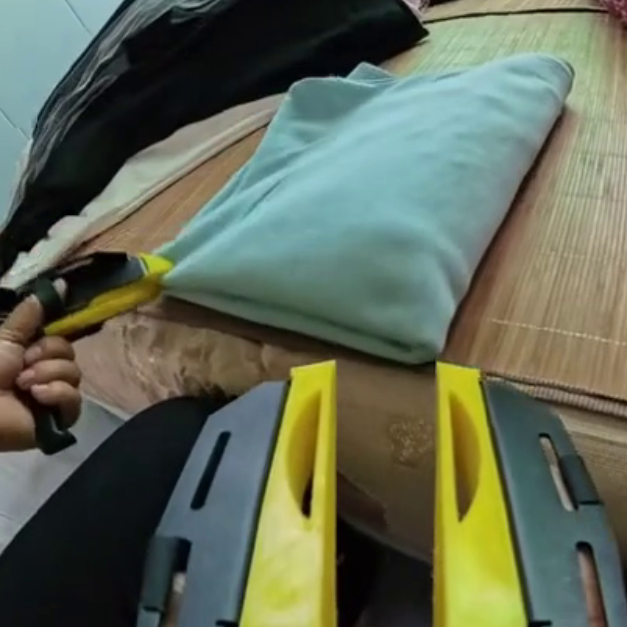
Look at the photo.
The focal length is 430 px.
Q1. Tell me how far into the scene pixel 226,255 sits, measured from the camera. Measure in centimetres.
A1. Its depth is about 37.8 centimetres.

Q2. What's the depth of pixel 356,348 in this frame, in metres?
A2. About 0.330 metres.

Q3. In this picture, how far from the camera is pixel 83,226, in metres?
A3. Pixel 83,226 sits about 0.820 metres away.

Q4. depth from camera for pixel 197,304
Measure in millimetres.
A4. Looks like 452 millimetres.

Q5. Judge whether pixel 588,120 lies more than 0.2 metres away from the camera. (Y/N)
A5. Y

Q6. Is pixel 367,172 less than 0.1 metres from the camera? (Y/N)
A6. N

